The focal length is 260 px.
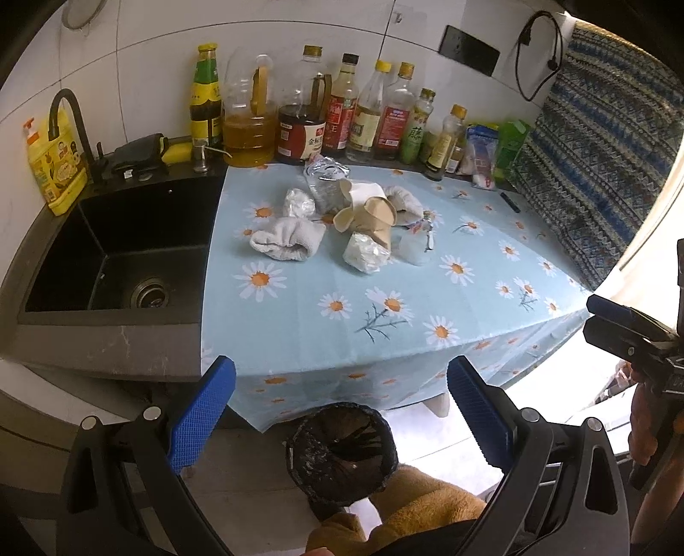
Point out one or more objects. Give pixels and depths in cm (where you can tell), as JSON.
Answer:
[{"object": "white cloth wad", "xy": [287, 244], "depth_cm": 32.9}, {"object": "brown paper cup", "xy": [372, 218], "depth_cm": 33.0}, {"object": "daisy tablecloth", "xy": [385, 342], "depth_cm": 30.9}, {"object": "black sink", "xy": [120, 257], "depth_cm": 50.2}, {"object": "clear cup", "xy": [415, 252]}, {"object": "black-lined trash bin", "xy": [342, 449], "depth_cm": 61.8}]

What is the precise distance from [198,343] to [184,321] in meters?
0.034

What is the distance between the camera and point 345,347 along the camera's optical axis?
297mm

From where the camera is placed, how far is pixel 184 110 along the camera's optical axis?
416 mm

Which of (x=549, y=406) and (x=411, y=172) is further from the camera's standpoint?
(x=549, y=406)

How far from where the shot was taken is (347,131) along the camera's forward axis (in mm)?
513

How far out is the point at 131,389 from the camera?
0.292 metres

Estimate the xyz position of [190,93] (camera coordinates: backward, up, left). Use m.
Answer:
(-0.387, 0.420, 0.332)

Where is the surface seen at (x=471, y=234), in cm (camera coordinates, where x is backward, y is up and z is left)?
(-48.1, 10.4, -25.8)

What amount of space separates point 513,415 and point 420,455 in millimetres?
1194

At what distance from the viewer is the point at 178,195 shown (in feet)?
1.491

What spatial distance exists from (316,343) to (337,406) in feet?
1.094

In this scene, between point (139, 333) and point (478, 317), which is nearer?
point (139, 333)

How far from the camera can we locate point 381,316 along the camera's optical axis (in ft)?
1.082

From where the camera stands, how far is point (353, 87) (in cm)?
43.2

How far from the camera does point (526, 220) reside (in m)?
0.598

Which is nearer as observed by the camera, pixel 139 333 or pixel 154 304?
pixel 139 333

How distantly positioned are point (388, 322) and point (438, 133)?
54.7cm
